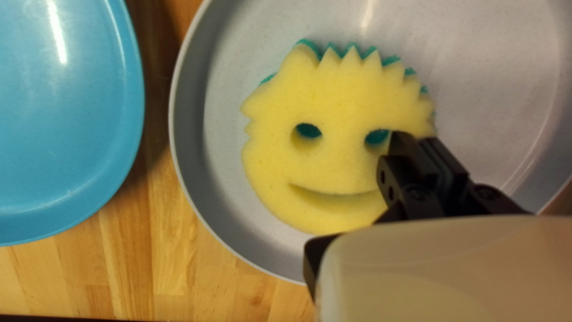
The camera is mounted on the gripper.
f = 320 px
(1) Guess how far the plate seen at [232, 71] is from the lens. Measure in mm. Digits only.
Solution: 177
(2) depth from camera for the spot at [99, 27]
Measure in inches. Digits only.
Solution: 6.3
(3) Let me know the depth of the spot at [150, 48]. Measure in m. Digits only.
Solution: 0.171
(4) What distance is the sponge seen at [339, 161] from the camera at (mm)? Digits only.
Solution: 155
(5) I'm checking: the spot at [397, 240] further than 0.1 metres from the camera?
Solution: No
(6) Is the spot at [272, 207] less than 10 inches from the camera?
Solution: Yes
